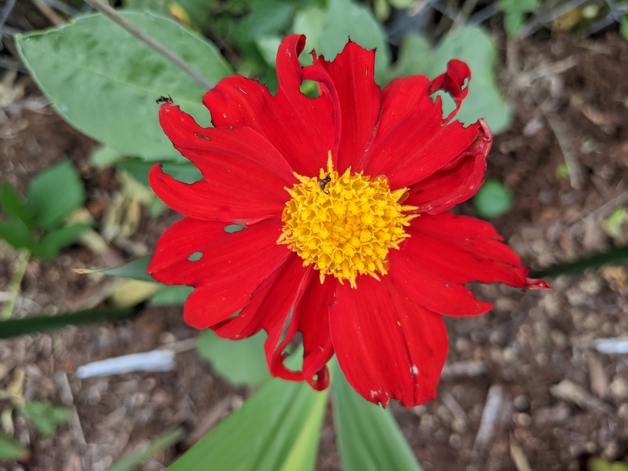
Operator: How far off is the red flower petal at x=223, y=172 from pixel x=25, y=226? A rough figure will do. Write numbers in words.
Robot: Ten centimetres.
Operator: Where along the depth axis is pixel x=501, y=301, counting from the camera? A rough figure will do. Write numbers in words.
Robot: Twenty-one centimetres.
Operator: What's the camera depth reading for the red flower petal at x=223, y=172? A rough figure will do. Write numbers in words.
Robot: Thirteen centimetres.
Operator: The yellow disc floret — depth? A rough figure will do. Write numbers in words.
Robot: Thirteen centimetres.
Operator: Quick sanity check: the broad green leaf blade at x=121, y=78 more than 7 centimetres out from the camera?
Robot: Yes.
Operator: How far back from the lens is the red dahlia flower? A rough figure will do. Write numbers in words.
Robot: Thirteen centimetres.
Operator: How far does the camera sit from pixel x=389, y=99? A rough figure will do. Write numbers in words.
Robot: Thirteen centimetres.
